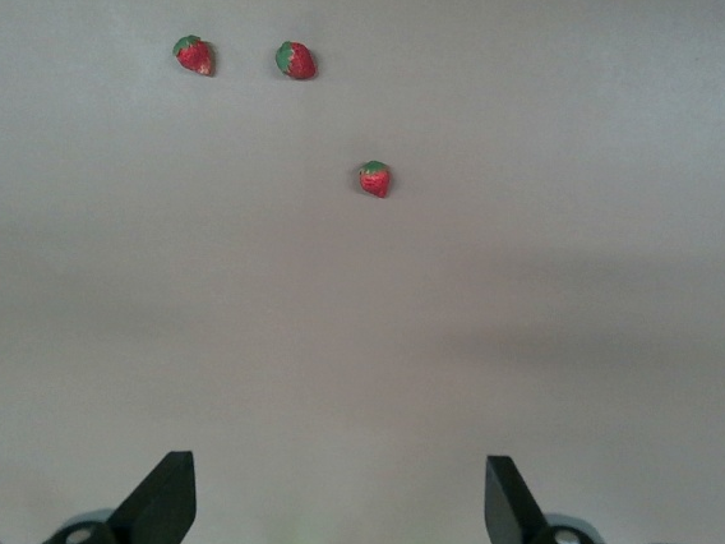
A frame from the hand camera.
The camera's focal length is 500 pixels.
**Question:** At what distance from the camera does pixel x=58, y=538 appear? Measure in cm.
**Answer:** About 10.5 cm from the camera.

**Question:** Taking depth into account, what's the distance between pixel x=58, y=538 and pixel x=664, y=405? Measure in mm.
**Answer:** That's roughly 658 mm.

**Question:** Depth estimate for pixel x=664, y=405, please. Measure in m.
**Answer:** Depth: 0.587 m.

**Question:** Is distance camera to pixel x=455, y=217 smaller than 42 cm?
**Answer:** No

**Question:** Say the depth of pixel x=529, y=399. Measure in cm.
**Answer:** Estimated at 59.3 cm.

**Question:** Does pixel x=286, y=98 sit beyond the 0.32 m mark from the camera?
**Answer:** Yes

